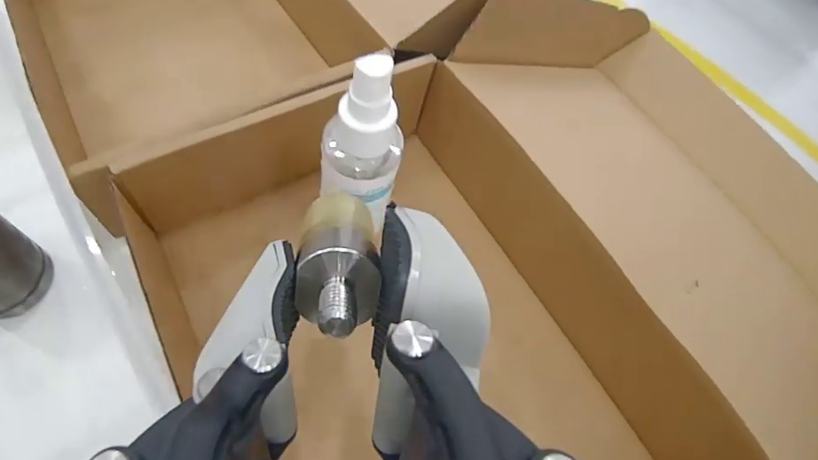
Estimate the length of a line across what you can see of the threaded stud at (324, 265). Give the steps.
Actual span: about 2.2 cm
Opposite edges: (296, 265), (376, 265)
Apparent span = 376 - 296 = 80 px
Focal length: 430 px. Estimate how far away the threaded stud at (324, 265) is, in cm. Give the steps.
Distance from the camera = focal length * actual span / apparent span = 430 * 2.2 / 80 = 11.8 cm
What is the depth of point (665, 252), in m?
0.236
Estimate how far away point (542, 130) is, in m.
0.265
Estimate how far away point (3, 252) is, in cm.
22.0
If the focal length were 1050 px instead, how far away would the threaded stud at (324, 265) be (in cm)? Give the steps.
Distance from the camera = focal length * actual span / apparent span = 1050 * 2.2 / 80 = 28.9 cm
